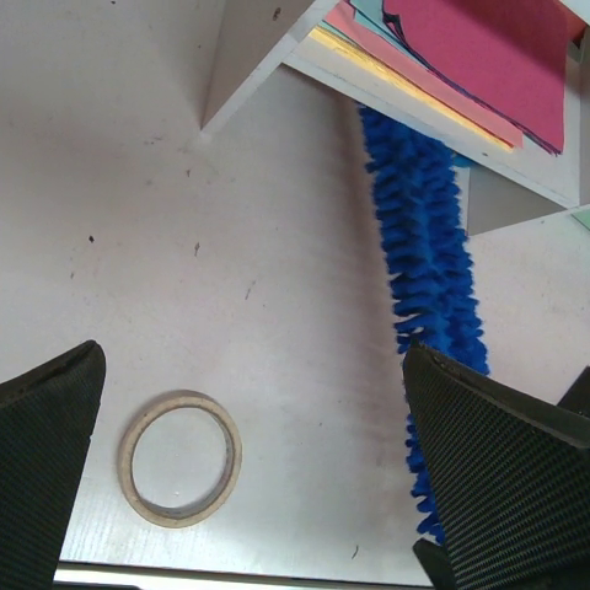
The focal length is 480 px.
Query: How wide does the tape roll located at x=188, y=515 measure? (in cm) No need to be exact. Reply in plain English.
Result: The breadth of the tape roll located at x=188, y=515 is about 9 cm.
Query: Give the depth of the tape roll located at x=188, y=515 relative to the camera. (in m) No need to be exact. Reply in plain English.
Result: The distance from the camera to the tape roll located at x=188, y=515 is 0.35 m.
